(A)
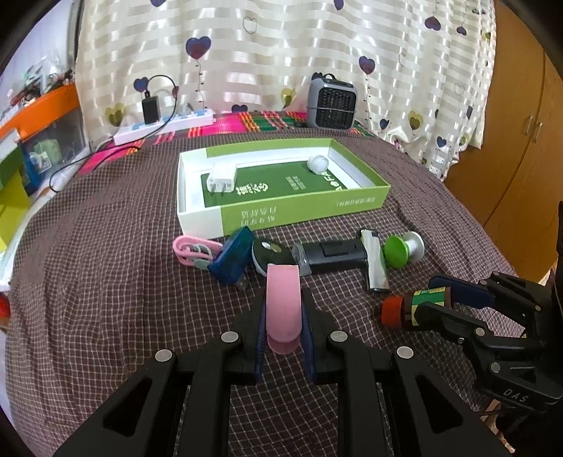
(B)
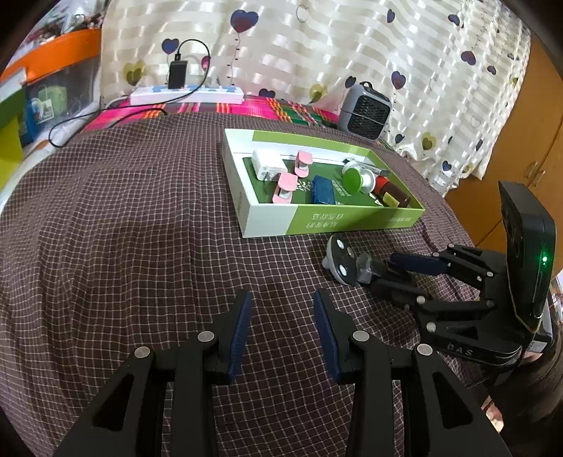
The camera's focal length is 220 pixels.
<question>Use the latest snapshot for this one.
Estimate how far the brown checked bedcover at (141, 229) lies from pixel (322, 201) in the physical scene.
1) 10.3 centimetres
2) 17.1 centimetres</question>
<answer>2)</answer>
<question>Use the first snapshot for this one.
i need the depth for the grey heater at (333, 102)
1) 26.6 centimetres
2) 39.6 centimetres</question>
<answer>2)</answer>
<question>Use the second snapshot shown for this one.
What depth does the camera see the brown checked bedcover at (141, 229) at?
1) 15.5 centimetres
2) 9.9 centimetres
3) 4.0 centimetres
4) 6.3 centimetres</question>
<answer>1)</answer>
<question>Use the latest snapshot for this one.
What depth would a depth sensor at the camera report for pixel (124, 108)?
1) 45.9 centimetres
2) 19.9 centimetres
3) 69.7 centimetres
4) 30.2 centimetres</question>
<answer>4)</answer>
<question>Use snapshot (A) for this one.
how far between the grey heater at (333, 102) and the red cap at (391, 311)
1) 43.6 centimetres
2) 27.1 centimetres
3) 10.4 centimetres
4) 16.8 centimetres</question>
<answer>1)</answer>
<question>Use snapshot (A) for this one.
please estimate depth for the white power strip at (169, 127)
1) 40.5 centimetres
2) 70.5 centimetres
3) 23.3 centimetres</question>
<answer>1)</answer>
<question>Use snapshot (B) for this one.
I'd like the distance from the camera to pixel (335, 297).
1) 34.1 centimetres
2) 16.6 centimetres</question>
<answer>2)</answer>
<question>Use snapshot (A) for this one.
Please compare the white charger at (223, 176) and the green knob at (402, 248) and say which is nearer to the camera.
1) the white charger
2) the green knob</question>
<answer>2)</answer>
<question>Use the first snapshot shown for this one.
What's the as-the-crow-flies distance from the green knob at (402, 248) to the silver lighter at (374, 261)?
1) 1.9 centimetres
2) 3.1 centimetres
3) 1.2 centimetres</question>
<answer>2)</answer>
